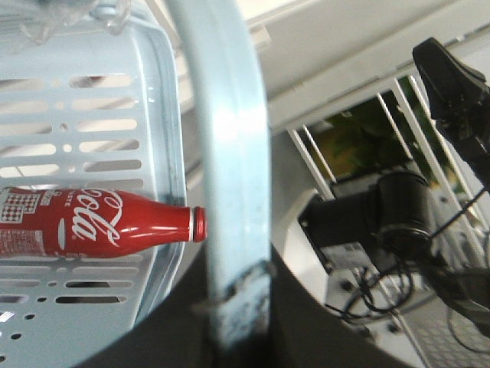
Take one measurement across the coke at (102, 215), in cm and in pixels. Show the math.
Physical size ~ 4.7 cm
Endpoints: (102, 190), (102, 257)
Size in the image = 257 - 190 = 67 px
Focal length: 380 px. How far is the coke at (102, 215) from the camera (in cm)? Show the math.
Distance = focal length * physical size / size in the image = 380 * 4.7 / 67 = 26.7 cm
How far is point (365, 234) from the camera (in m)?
0.48
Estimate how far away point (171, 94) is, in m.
0.30
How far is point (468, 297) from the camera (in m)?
0.49
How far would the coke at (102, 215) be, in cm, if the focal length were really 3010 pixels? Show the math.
Distance = focal length * physical size / size in the image = 3010 * 4.7 / 67 = 211.1 cm
